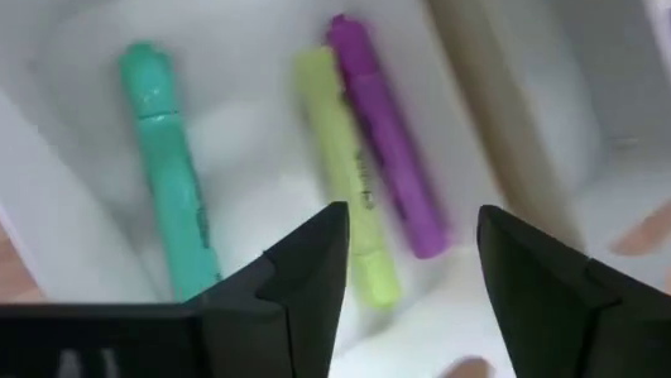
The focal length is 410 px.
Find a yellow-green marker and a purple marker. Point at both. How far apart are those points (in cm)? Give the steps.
Yellow-green marker: at (344, 176), depth ≈ 17.8 cm
Purple marker: at (382, 139), depth ≈ 19.0 cm
Offset across the image ≈ 2.3 cm
Depth offset = 19.0 - 17.8 = 1.2 cm
Total distance = sqrt(offset across the image^2 + depth offset^2) = sqrt(2.3^2 + 1.2^2) = 2.6 cm
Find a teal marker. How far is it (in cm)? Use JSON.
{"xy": [167, 176], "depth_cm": 15.1}
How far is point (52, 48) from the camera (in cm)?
14.8
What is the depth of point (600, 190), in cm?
26.1
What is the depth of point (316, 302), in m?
0.07
